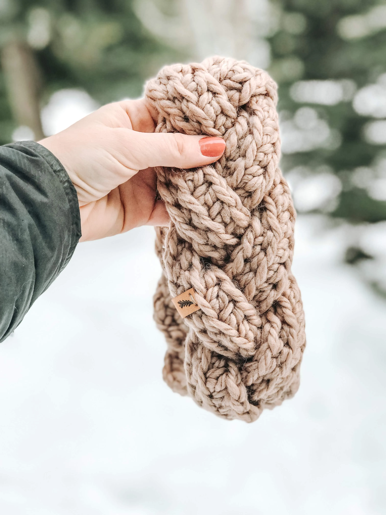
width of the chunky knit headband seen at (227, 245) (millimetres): 82
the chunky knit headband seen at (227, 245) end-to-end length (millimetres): 220
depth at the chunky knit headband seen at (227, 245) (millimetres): 357
